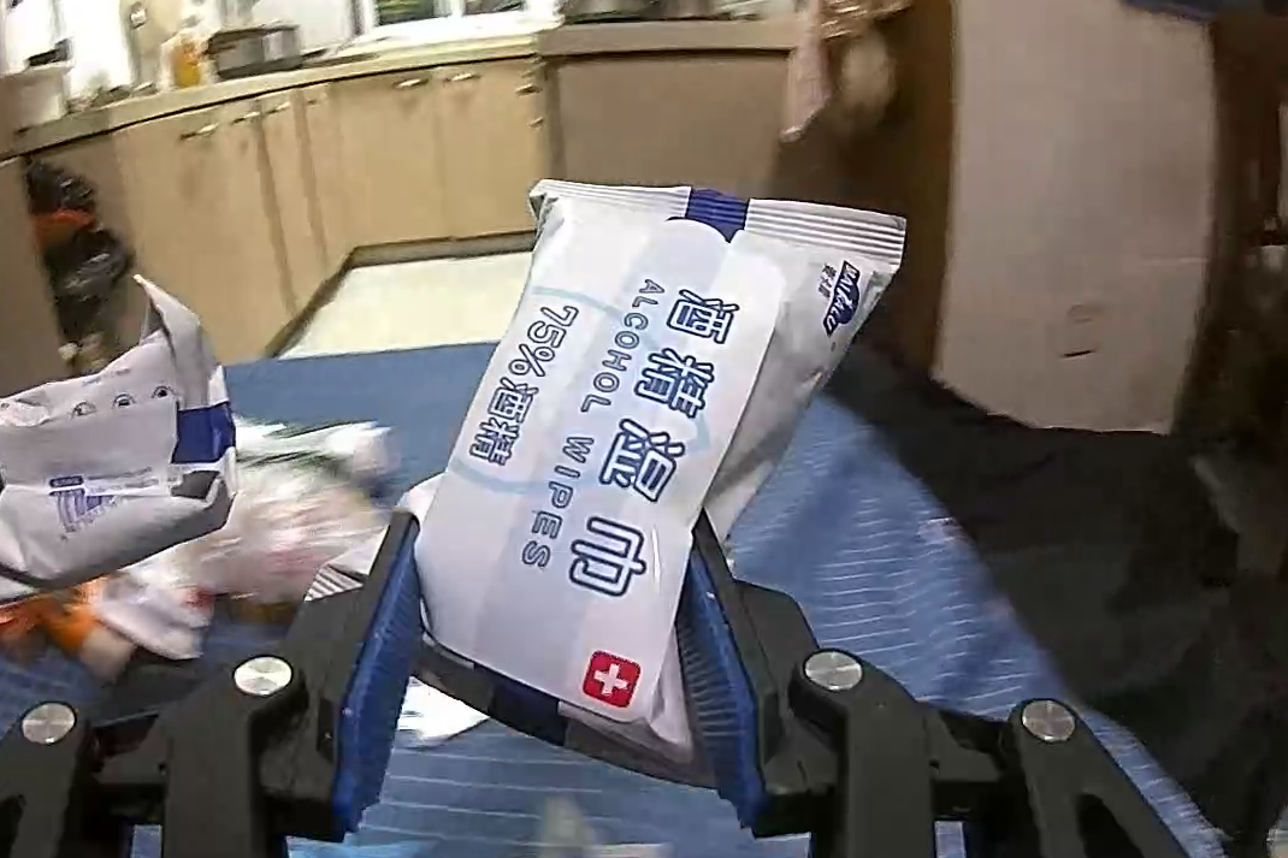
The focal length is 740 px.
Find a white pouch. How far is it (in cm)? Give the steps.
Position in the image: (680, 325)
Endpoints: (490, 369), (764, 478)
Span in pixels = √((764 - 490)² + (478 - 369)²) = 295 px
Physical span ≈ 4.7 cm
Distance = focal length × physical span / span in pixels = 740 × 4.7 / 295 = 11.8 cm
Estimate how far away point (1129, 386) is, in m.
1.066
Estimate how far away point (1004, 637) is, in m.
0.350
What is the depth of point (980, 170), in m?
0.912
